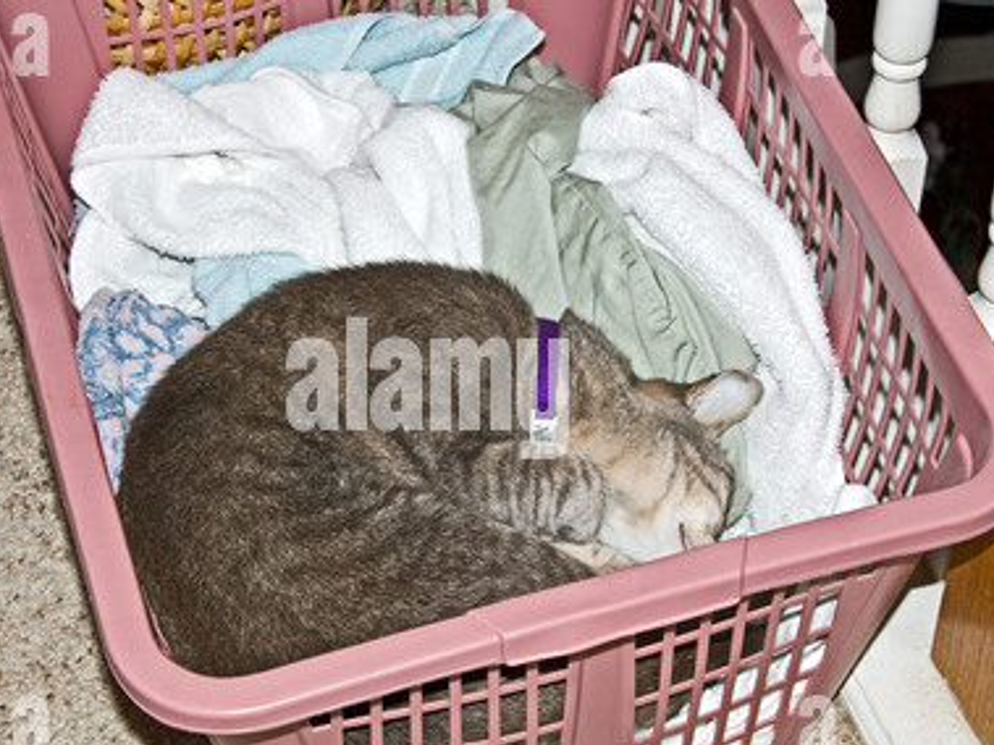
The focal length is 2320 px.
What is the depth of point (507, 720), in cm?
110.0
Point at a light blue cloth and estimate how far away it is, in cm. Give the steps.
Pixel: (392, 53)
Edge pixels: (158, 77), (541, 40)
Size in the image = sqrt((541 - 158)**2 + (77 - 40)**2) = 385 px
Physical size ~ 23.0 cm
Depth = focal length * physical size / size in the image = 2320 * 23.0 / 385 = 138.6 cm
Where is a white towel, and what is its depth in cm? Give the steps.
Pixel: (735, 268)
Edge pixels: (636, 69), (835, 510)
Size in the image = sqrt((835 - 636)**2 + (510 - 69)**2) = 484 px
Physical size ~ 26.6 cm
Depth = focal length * physical size / size in the image = 2320 * 26.6 / 484 = 127.5 cm
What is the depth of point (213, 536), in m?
1.10
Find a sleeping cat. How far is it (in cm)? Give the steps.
Pixel: (397, 494)
Edge pixels: (119, 504), (754, 405)
Size in the image = sqrt((754 - 119)**2 + (504 - 405)**2) = 643 px
Physical size ~ 32.1 cm
Depth = focal length * physical size / size in the image = 2320 * 32.1 / 643 = 115.8 cm
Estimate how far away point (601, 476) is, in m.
1.22
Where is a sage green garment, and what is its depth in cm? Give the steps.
Pixel: (586, 240)
Edge pixels: (476, 87), (748, 497)
Size in the image = sqrt((748 - 476)**2 + (497 - 87)**2) = 492 px
Physical size ~ 27.9 cm
Depth = focal length * physical size / size in the image = 2320 * 27.9 / 492 = 131.6 cm
